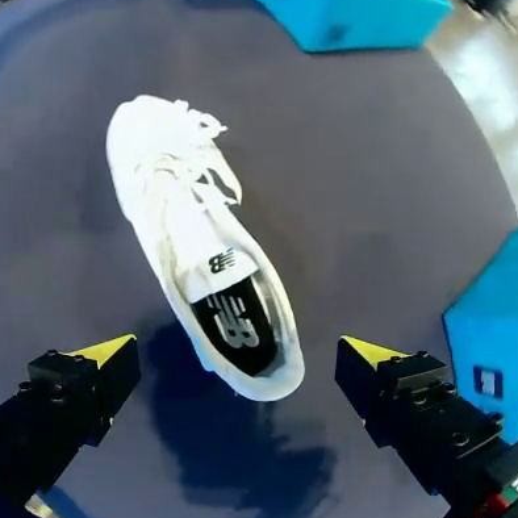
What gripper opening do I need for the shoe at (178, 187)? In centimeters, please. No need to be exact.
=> I'd say 7 centimeters.
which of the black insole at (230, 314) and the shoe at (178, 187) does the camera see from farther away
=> The black insole is the more distant one.
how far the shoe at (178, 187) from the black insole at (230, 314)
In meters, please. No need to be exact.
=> approx 0.11 meters
